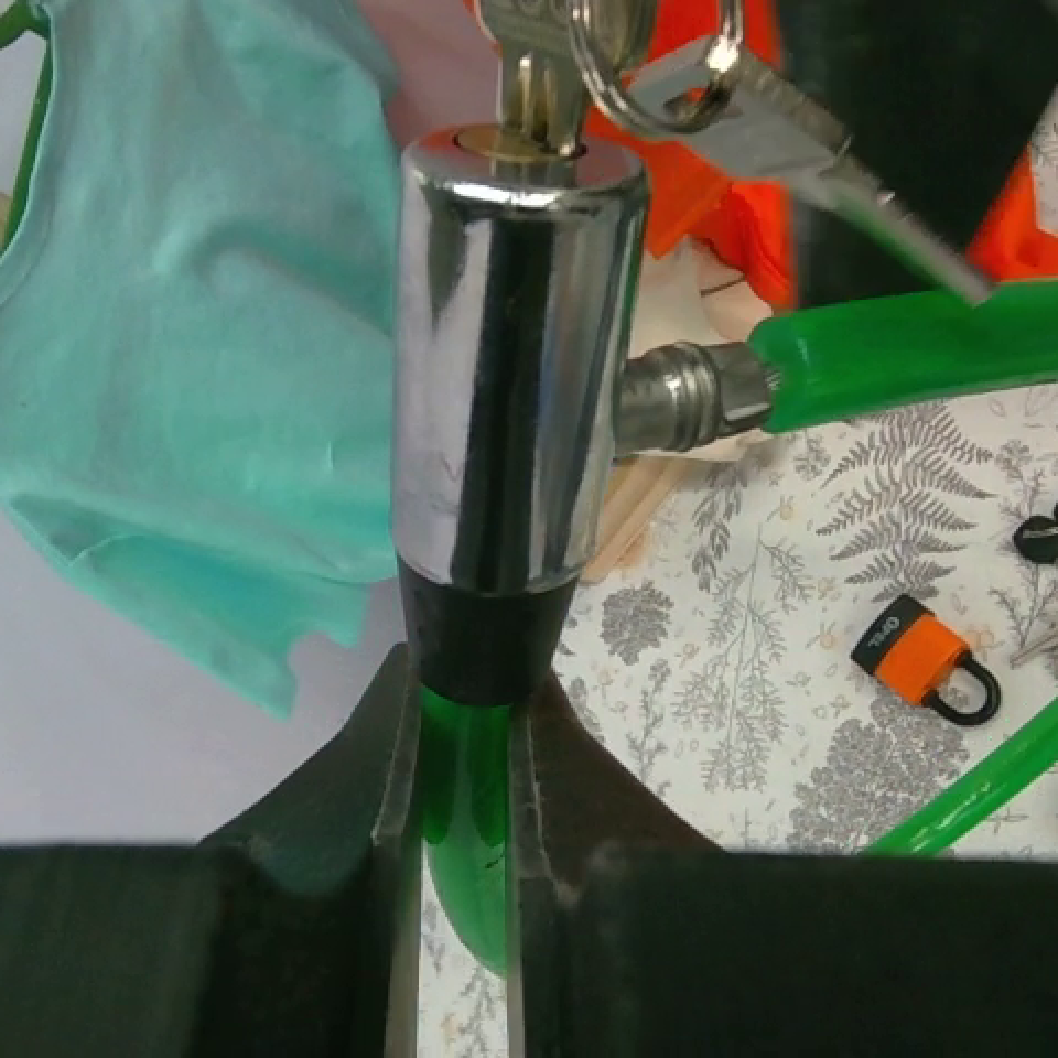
With +z pointing forward from the camera, does the orange padlock have the lesser z coordinate compared with the key at [543, 54]?
=> no
If an ultrasonic sensor beside the lens pinged both, which echo would return first: the key at [543, 54] or the orange padlock?
=> the key
Which way, rightward or leftward in the camera's view, must the orange padlock be slid to knock into the chrome cylinder at [516, 378]?
=> leftward
In a horizontally flipped copy of this photo, which side of the orange padlock would the chrome cylinder at [516, 378] be on: left or right?
=> right
